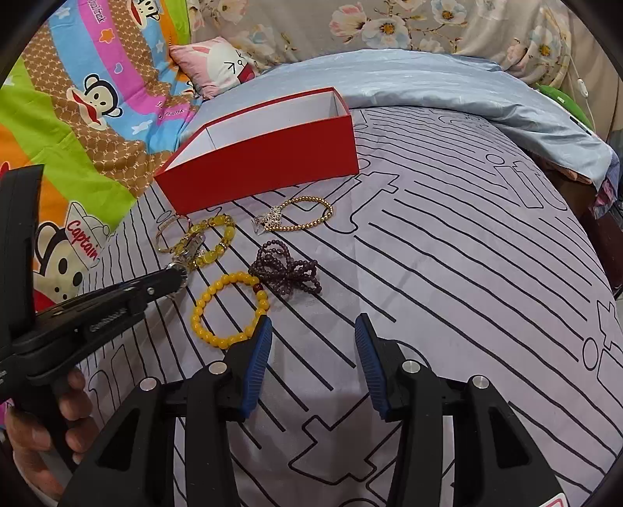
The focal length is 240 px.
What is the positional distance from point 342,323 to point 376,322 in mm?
21

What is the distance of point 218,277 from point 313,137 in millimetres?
153

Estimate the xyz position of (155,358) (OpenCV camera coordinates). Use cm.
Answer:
(-12.8, 7.8, 15.6)

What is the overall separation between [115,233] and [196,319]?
0.302 meters

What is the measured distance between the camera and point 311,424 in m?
0.111

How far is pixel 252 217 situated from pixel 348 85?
0.402m

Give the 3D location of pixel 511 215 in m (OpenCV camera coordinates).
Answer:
(0.179, -0.042, 0.159)

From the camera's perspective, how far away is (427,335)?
127 mm

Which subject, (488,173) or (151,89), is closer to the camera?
(488,173)

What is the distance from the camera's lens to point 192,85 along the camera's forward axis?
730 mm

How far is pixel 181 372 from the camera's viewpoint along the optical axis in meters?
0.145

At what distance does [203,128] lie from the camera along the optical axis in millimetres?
331

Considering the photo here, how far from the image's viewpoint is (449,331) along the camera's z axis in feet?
0.409

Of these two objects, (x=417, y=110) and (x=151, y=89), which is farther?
(x=151, y=89)

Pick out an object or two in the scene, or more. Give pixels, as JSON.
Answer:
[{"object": "small yellow bead bracelet", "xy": [228, 308]}]

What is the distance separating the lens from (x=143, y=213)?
1.043 ft

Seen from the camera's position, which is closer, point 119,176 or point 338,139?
point 338,139

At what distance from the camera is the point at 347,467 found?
0.298 feet
